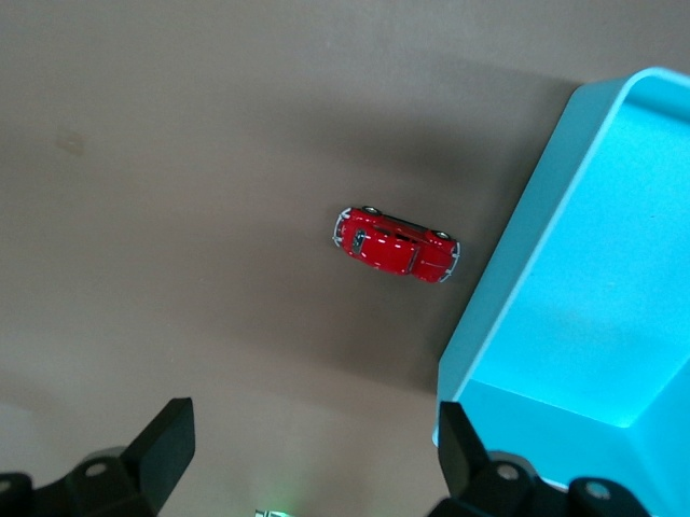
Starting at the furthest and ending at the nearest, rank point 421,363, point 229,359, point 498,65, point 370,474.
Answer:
point 370,474
point 229,359
point 421,363
point 498,65

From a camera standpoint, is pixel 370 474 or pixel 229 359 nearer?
pixel 229 359

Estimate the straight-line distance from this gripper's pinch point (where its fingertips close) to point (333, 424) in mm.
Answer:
377

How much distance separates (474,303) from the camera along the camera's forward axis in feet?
1.266

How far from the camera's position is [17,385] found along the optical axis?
55.5 cm

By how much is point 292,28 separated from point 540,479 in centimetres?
34.8

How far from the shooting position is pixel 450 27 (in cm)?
32.2

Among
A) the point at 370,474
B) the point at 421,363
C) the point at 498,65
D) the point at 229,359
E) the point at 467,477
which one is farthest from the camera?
the point at 370,474

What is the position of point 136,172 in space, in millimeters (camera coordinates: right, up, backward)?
(-207, 86, -406)

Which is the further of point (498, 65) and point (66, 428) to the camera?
point (66, 428)

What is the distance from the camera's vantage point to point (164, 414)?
134 mm

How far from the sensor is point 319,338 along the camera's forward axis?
1.510ft

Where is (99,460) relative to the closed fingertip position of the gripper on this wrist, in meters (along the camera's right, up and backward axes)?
(-0.055, 0.006, 0.054)

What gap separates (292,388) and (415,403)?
0.145 metres

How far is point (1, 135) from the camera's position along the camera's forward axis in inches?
16.05

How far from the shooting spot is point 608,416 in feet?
1.491

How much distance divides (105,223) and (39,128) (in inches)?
4.13

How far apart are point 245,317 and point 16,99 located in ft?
0.989

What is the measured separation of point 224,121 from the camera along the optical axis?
374 millimetres

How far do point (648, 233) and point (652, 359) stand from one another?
141mm

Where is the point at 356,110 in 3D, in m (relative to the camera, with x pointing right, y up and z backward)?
(0.007, 0.128, -0.357)

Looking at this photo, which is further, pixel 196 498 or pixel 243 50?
pixel 196 498

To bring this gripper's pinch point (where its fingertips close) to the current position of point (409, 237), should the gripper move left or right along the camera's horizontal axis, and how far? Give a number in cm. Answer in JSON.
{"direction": "right", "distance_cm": 6.5}

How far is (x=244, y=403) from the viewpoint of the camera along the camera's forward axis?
1.691ft

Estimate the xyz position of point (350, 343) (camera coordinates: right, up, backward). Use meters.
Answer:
(0.004, -0.091, -0.458)

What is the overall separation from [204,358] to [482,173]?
36.9 cm

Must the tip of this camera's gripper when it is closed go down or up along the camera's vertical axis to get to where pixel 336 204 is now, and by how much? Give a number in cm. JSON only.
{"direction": "up", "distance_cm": 11.3}
